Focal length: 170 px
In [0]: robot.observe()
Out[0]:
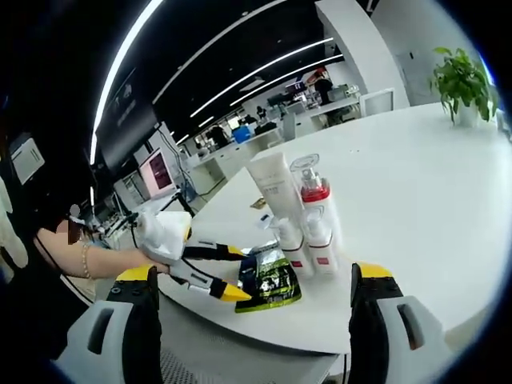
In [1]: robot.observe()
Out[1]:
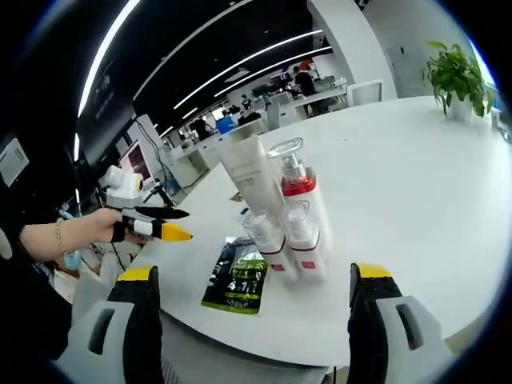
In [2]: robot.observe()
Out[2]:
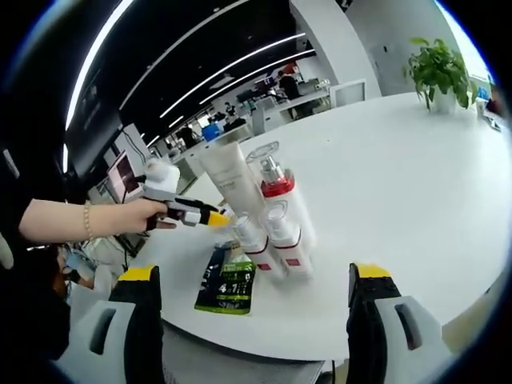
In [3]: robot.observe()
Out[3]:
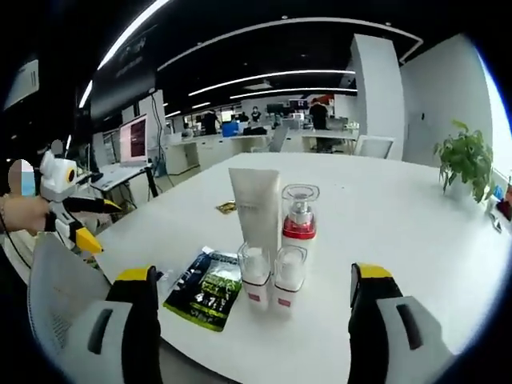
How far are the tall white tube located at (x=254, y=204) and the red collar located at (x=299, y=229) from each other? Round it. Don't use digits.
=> Six centimetres.
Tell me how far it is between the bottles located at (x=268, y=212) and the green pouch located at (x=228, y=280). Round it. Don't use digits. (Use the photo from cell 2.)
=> Seventeen centimetres.
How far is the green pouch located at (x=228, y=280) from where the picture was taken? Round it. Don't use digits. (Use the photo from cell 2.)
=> Twenty-six centimetres.
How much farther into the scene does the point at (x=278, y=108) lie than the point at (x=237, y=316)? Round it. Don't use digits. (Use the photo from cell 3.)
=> Four hundred sixty-nine centimetres.
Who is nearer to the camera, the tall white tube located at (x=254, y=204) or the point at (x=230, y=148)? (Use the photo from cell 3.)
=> The tall white tube located at (x=254, y=204).
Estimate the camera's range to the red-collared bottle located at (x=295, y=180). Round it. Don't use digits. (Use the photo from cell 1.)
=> Seventeen centimetres.
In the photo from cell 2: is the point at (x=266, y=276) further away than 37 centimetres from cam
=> No.
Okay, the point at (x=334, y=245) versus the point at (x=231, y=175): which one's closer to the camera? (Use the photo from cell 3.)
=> The point at (x=231, y=175).
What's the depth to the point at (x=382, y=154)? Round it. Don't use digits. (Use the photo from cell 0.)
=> Forty-two centimetres.
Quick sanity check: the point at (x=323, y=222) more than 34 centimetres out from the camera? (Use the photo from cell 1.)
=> No.
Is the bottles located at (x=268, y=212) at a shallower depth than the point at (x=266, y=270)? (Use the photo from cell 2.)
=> Yes.
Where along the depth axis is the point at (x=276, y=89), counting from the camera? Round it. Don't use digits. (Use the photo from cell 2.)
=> Four hundred forty-two centimetres.
